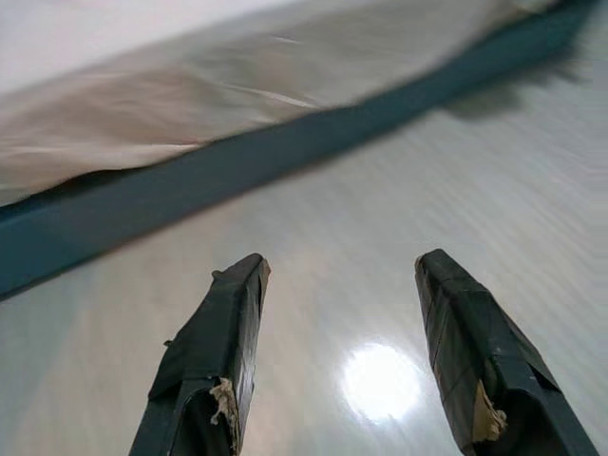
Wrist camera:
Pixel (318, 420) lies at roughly 26.1 in from the camera.
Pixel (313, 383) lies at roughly 27.5 in from the camera.
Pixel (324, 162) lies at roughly 39.7 in from the camera.
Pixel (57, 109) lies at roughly 23.0 in from the camera.
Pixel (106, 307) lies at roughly 31.9 in from the camera.
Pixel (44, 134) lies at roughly 23.5 in from the camera.
